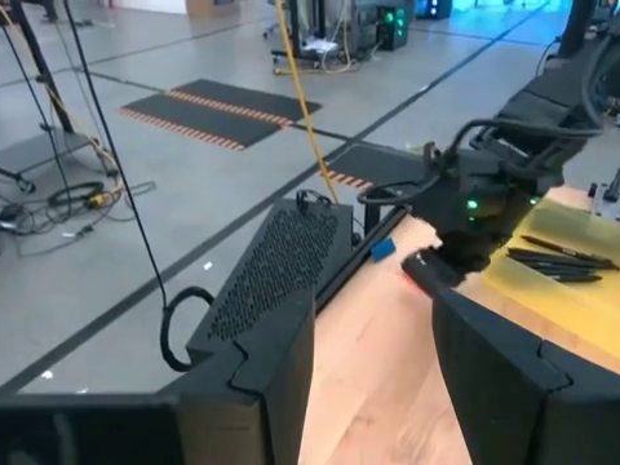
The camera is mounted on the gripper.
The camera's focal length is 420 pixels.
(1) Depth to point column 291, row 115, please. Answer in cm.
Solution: roughly 337.5 centimeters
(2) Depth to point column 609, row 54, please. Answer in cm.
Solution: roughly 36.2 centimeters
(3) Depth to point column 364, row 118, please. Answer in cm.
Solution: roughly 329.6 centimeters
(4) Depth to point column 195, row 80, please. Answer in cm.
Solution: roughly 417.6 centimeters
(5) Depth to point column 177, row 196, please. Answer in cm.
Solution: roughly 246.8 centimeters
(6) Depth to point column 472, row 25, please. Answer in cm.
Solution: roughly 546.2 centimeters
